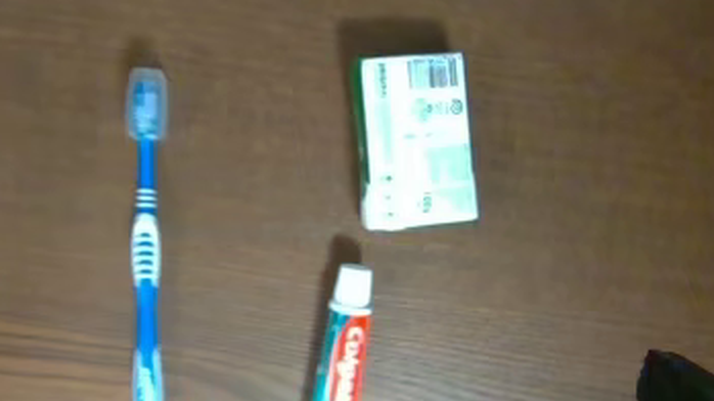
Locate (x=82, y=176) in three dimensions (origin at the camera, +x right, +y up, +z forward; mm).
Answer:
(-145, 12, 338)

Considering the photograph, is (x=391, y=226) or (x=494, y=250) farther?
(x=494, y=250)

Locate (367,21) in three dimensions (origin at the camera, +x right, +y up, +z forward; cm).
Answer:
(0.5, 9.7, 35.6)

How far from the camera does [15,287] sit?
337mm

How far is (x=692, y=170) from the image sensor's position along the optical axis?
391 mm

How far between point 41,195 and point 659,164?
33.8 centimetres

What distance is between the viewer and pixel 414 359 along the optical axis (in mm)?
373

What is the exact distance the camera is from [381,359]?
370 mm

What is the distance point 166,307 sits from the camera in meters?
0.350

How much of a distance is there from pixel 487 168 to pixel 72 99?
22.7 centimetres

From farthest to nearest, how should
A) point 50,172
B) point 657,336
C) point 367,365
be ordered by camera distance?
point 657,336, point 367,365, point 50,172

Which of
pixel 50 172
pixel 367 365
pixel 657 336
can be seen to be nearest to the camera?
pixel 50 172

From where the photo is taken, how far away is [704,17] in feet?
1.266

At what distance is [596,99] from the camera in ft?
1.244

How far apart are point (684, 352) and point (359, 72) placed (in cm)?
24.3

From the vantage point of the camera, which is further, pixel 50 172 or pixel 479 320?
pixel 479 320

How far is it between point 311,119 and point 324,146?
0.62 inches

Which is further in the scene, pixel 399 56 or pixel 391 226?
pixel 399 56

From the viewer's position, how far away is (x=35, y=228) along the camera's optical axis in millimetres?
336

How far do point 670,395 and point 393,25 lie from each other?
0.957ft

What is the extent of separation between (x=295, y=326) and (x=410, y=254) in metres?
0.073

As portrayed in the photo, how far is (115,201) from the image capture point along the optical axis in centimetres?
34.2

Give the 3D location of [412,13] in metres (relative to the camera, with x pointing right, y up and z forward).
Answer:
(0.029, 0.102, 0.359)
